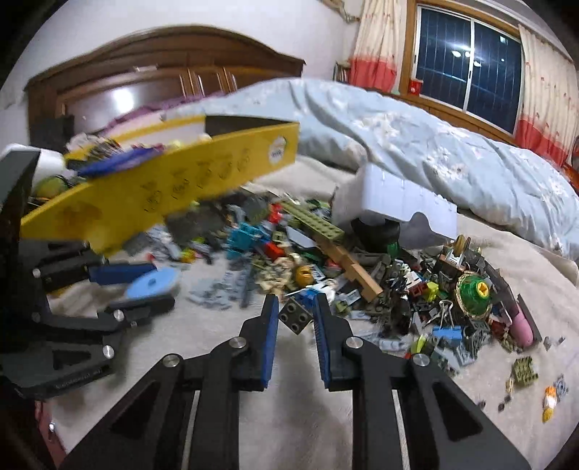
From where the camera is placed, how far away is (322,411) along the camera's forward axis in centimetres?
10.0

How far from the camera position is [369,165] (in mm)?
161

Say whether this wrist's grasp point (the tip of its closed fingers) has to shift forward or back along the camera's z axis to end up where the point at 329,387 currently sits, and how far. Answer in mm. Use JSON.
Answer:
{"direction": "back", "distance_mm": 64}

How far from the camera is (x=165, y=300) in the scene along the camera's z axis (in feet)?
0.443

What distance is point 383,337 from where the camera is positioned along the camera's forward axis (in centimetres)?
14.2

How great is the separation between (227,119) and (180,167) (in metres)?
0.365

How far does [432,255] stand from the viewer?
233mm

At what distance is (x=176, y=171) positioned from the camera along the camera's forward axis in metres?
0.219

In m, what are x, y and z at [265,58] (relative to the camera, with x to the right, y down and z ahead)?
(-0.216, -1.389, 1.240)

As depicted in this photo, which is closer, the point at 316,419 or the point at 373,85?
the point at 316,419

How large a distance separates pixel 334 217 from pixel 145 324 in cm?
19.0

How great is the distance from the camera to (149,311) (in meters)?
0.123

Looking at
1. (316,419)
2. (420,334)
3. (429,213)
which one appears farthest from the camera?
(429,213)

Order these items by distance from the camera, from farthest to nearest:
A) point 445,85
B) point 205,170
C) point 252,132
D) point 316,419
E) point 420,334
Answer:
point 445,85
point 252,132
point 205,170
point 420,334
point 316,419

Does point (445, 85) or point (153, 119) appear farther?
point (445, 85)

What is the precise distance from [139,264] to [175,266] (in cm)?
3.8

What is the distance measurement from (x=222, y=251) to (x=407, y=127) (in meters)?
0.534

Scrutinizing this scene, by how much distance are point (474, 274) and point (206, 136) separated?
0.640m

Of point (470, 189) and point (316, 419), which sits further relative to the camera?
point (470, 189)

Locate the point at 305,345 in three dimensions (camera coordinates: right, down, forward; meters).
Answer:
(0.008, 0.069, 0.137)

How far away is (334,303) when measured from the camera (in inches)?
6.43

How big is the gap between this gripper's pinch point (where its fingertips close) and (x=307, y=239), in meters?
0.075

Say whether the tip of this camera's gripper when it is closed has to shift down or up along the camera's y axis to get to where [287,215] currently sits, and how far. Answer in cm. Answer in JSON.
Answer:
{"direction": "up", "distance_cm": 6.2}

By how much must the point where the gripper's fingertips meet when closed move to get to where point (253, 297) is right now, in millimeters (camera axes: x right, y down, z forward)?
(-33, 6, 34)

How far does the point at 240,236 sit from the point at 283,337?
0.097 m

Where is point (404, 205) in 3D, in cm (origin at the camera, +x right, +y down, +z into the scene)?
(8.7, -2.9, 16.0)

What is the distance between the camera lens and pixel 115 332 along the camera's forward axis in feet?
0.295
